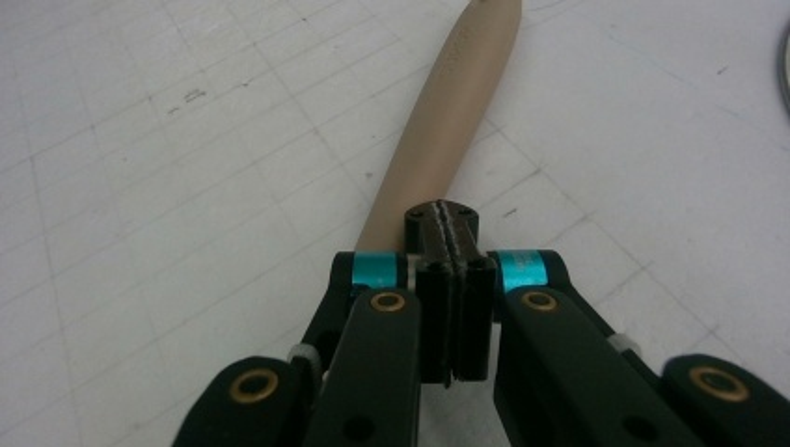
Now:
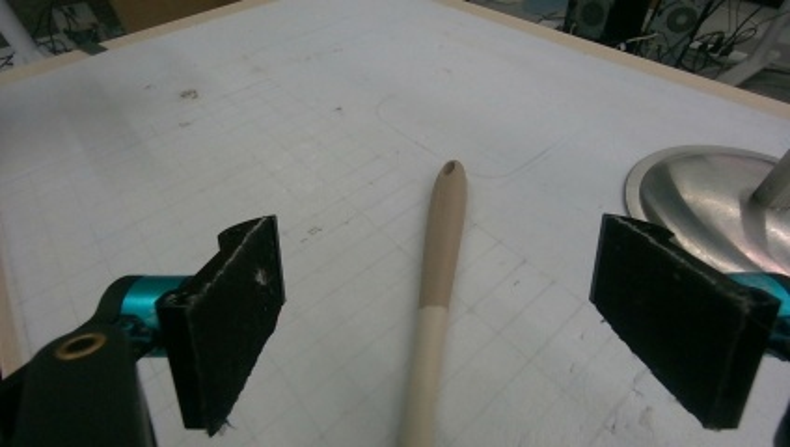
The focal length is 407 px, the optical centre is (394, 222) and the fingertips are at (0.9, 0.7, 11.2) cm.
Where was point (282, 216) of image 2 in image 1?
[157, 71]
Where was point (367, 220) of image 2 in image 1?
[279, 81]
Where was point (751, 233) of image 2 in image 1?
out of view
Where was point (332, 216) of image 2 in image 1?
[227, 74]
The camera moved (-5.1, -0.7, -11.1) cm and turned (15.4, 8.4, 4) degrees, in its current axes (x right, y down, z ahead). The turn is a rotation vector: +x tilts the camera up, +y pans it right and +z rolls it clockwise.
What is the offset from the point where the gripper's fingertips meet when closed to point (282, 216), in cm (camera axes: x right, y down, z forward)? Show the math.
In image 1: (157, 71)
Lens distortion: small
Without the rotation = (157, 71) rotated by (-15.4, -8.4, -4) degrees = (79, 197)
Parallax in x = 79 − 282 = -203 px
Pixels from centre = 79 − 394 = -315 px
Depth = (focal length × move right − pixels from centre × move ahead) ÷ parallax = (407 × (-5.1) − (-315) × (-11.1)) ÷ (-203) = (-2075.7 − 3496.5) ÷ (-203) = -5572.2 ÷ (-203) = 27.4 cm
Right of the camera = (x − centre x) × depth ÷ focal length = (282 − 394) × 27.4 ÷ 407 = -7.5 cm
Down from the camera = (y − centre y) × depth ÷ focal length = (216 − 222) × 27.4 ÷ 407 = -0.4 cm
From the fingertips = (right, down, depth) − fingertips = (-7.5, -0.4, 27.4) − (0.9, 0.7, 11.2) = (-8.4, -1.1, 16.2) cm
Between the fingers? no
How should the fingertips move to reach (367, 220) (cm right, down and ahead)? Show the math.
In image 1: (279, 81)
Lens distortion: small
Without the rotation = (279, 81) rotated by (-15.4, -8.4, -4) degrees = (213, 202)
Parallax in x = 213 − 367 = -154 px
Pixels from centre = 213 − 394 = -181 px
Depth = (focal length × move right − pixels from centre × move ahead) ÷ parallax = (407 × (-5.1) − (-181) × (-11.1)) ÷ (-154) = (-2075.7 − 2009.1) ÷ (-154) = -4084.8 ÷ (-154) = 26.5 cm
Right of the camera = (x − centre x) × depth ÷ focal length = (367 − 394) × 26.5 ÷ 407 = -1.8 cm
Down from the camera = (y − centre y) × depth ÷ focal length = (220 − 222) × 26.5 ÷ 407 = -0.1 cm
From the fingertips = (right, down, depth) − fingertips = (-1.8, -0.1, 26.5) − (0.9, 0.7, 11.2) = (-2.7, -0.8, 15.3) cm
Between the fingers? no
